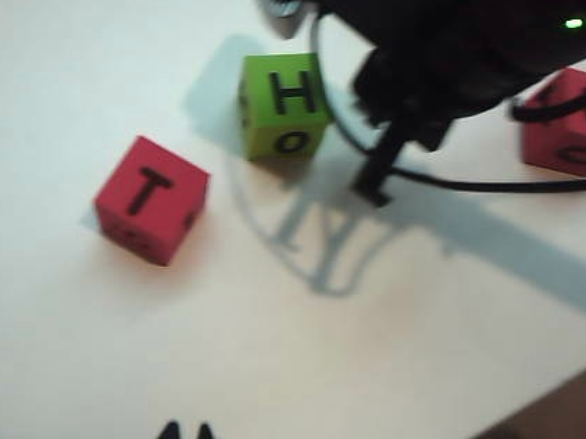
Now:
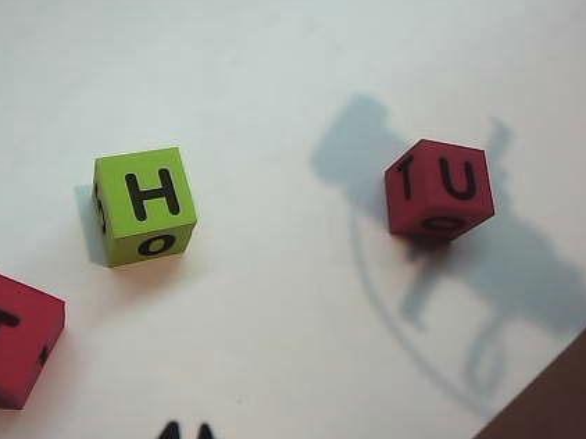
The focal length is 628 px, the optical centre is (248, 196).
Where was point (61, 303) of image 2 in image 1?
[206, 175]
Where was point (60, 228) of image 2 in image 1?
[208, 122]
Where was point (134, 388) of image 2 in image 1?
[260, 265]
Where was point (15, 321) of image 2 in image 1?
[169, 184]
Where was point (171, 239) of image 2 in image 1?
[304, 138]
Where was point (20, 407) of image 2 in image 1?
[166, 264]
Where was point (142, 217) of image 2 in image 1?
[281, 111]
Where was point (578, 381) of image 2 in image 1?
out of view
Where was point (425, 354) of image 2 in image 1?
[544, 280]
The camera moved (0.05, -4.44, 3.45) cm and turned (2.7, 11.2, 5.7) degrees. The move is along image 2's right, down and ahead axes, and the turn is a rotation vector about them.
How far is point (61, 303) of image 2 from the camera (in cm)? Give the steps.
In image 1: (206, 175)
Lens distortion: small
Corrected for the turn = (206, 175) rotated by (-2.7, -11.2, -5.7) degrees = (79, 215)
Shift in y = 215 - 303 = -88 px
Pixels from centre = 215 - 196 = 19 px
Depth = (focal length * move down - pixels from centre * move ahead) / shift = (628 * (-4.44) - 19 * 3.45) / (-88) = (-2788.32 - 65.55) / (-88) = -2853.87 / (-88) = 32.4 cm
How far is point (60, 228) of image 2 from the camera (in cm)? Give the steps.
In image 1: (208, 122)
Lens distortion: small
Corrected for the turn = (208, 122) rotated by (-2.7, -11.2, -5.7) degrees = (76, 161)
Shift in y = 161 - 228 = -67 px
Pixels from centre = 161 - 196 = -35 px
Depth = (focal length * move down - pixels from centre * move ahead) / shift = (628 * (-4.44) - (-35) * 3.45) / (-67) = (-2788.32 - (-120.75)) / (-67) = -2667.57 / (-67) = 39.8 cm
